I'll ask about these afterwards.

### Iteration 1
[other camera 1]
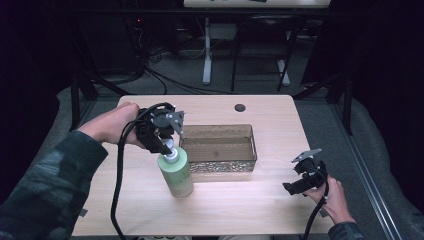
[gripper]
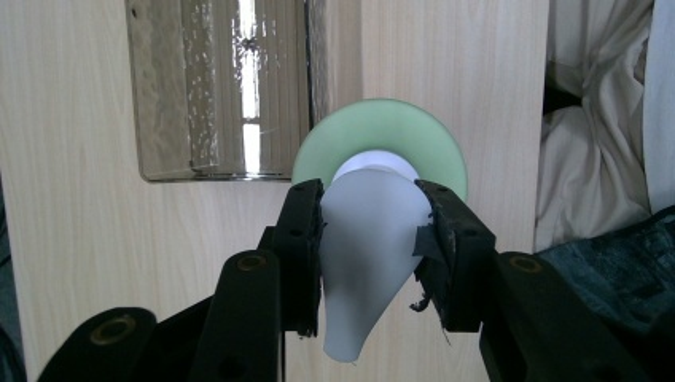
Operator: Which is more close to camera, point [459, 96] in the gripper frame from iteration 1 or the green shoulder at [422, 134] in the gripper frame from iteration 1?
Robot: green shoulder at [422, 134] in the gripper frame from iteration 1

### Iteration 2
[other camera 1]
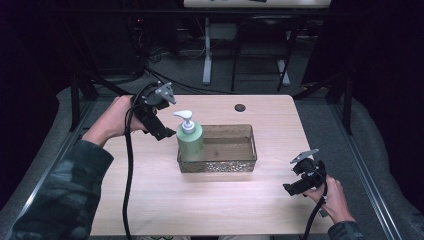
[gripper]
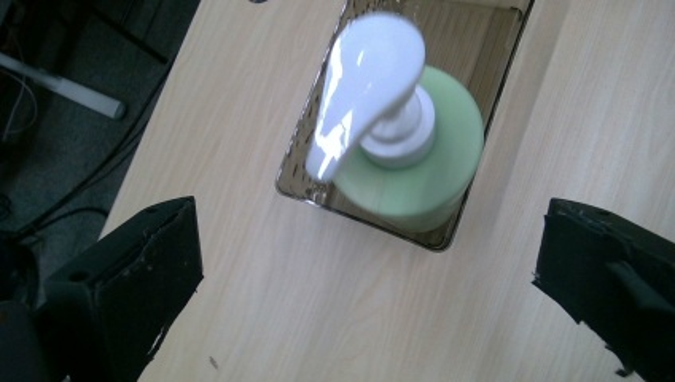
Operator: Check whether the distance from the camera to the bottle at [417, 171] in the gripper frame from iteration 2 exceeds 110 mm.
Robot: Yes.
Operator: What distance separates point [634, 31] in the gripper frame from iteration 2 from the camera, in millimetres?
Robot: 319
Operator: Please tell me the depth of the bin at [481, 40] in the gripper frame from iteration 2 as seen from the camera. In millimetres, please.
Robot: 352
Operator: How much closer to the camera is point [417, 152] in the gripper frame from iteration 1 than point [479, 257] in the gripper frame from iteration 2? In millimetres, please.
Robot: 168
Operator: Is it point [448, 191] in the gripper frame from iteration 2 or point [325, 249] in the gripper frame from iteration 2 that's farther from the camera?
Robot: point [325, 249] in the gripper frame from iteration 2
